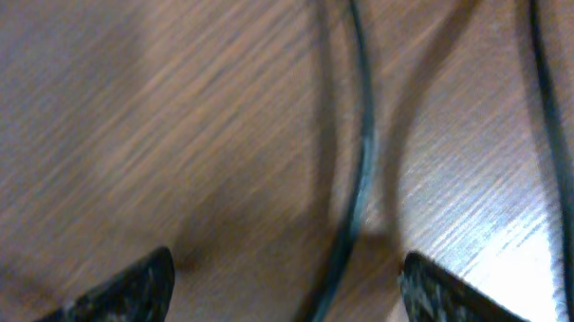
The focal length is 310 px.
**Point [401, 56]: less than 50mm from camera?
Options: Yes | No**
No

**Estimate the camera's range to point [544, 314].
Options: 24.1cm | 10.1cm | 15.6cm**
10.1cm

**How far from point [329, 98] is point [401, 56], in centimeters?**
2.9cm

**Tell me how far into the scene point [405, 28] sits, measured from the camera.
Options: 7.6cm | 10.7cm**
10.7cm

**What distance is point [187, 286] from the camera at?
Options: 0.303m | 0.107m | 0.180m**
0.107m

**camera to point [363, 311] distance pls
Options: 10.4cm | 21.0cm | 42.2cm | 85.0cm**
10.4cm

